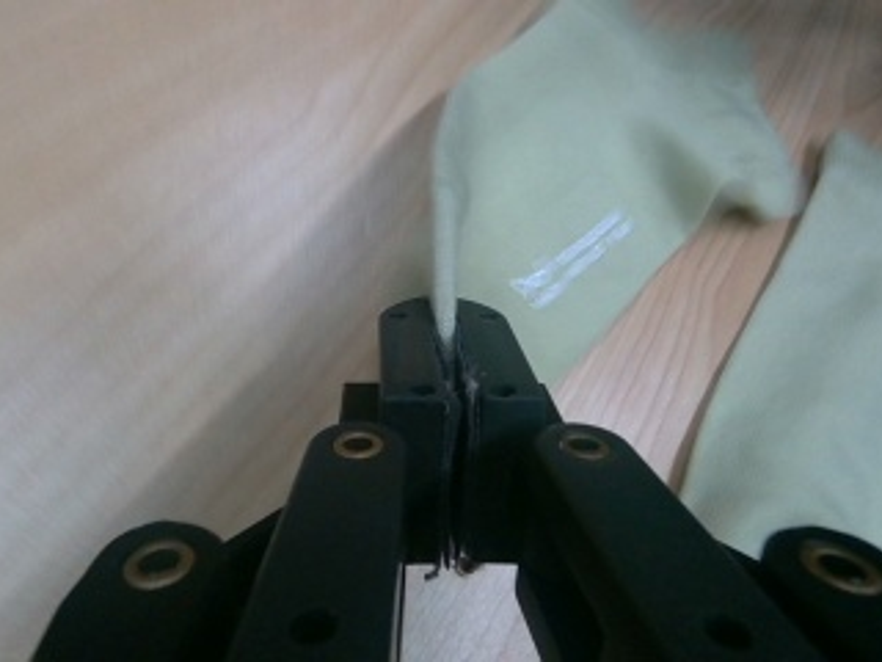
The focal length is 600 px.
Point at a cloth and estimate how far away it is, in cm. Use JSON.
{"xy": [604, 139], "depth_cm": 17.8}
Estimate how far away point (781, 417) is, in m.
0.154
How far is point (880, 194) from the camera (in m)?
0.188
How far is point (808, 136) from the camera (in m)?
0.199
